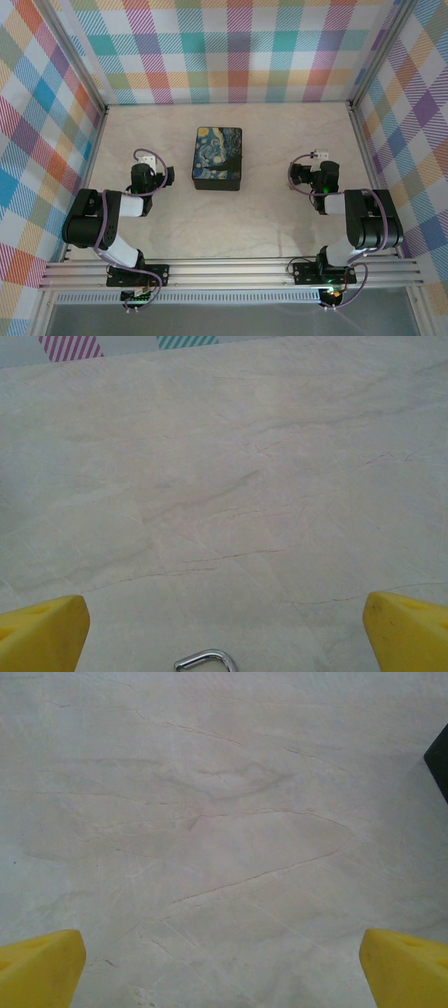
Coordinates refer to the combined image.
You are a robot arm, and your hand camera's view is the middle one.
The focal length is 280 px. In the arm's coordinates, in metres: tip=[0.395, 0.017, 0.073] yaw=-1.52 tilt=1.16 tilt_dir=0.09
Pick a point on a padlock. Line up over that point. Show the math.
Padlock: at (205, 658)
Going straight down, the gripper lands at: (236, 650)
Error right in the image: about -0.015 m
Error up in the image: about -0.003 m
Image right, in the arm's axes = (cos(yaw), sin(yaw)) = (cos(-1.52), sin(-1.52)) = (0.051, -0.999)
Image up, in the arm's axes = (-sin(yaw), cos(yaw)) = (0.999, 0.051)
Move = error right * image right + error up * image up = -0.015 * (0.051, -0.999) + (-0.003) * (0.999, 0.051) = (-0.004, 0.015) m
Goal = tip + move = (0.395, 0.017) + (-0.004, 0.015) = (0.391, 0.032) m
Distance to move = sqrt((-0.004)^2 + 0.015^2) = 0.016 m
Lined up already (within 0.02 m)? 0.016 < 0.02, so yes
